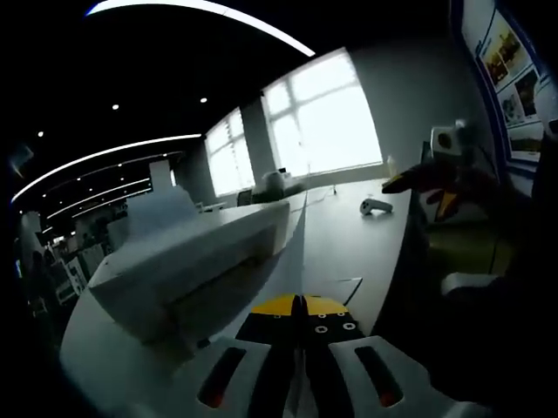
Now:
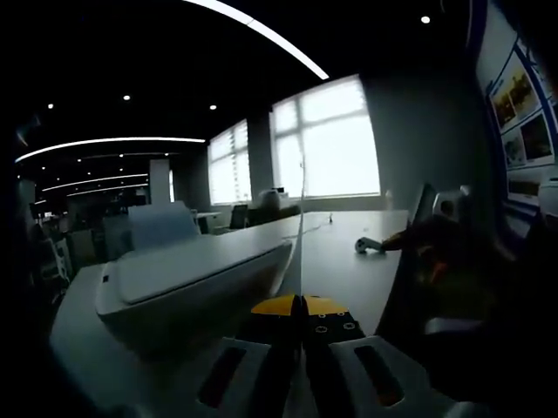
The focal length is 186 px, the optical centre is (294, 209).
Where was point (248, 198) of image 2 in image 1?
[252, 184]
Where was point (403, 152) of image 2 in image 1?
[400, 118]
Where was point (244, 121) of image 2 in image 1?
[237, 109]
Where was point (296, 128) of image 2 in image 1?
[290, 108]
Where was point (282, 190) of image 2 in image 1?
[283, 170]
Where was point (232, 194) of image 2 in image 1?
[235, 183]
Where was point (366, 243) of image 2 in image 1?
[371, 204]
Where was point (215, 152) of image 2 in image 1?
[213, 145]
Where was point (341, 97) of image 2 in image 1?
[331, 71]
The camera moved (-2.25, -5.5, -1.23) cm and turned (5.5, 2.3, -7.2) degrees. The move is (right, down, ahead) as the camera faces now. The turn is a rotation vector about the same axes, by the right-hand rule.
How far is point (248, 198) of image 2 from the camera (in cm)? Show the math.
Same point in image 1: (252, 184)
Lens distortion: small
With the camera's turn undone = (252, 184) rotated by (-5.5, -2.3, 7.2) degrees = (247, 196)
Shift in y = 196 - 198 = -2 px, too small to triangulate
Depth by eye ~ 387.9 cm
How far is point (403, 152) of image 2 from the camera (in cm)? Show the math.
Same point in image 1: (400, 118)
Lens distortion: too large to triangulate
Depth by eye ~ 192.4 cm
